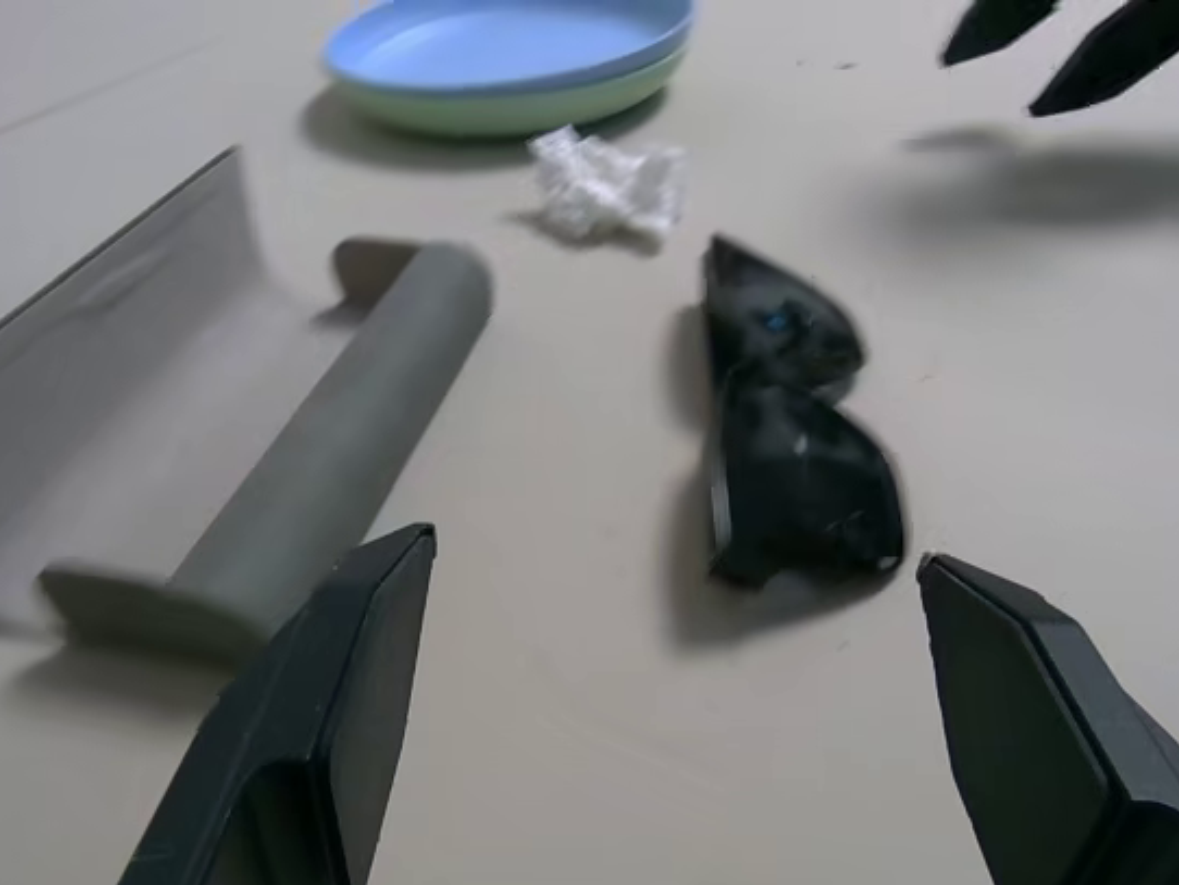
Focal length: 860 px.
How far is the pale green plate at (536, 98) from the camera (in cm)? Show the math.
Real span ≈ 14.2 cm
Opposite edges: (366, 111), (659, 89)
Apparent span = √((659 - 366)² + (111 - 89)²) = 294 px
Distance from the camera = focal length × real span / apparent span = 860 × 14.2 / 294 = 41.5 cm
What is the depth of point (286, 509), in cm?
19.3
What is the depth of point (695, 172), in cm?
37.6
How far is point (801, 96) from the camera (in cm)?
44.0
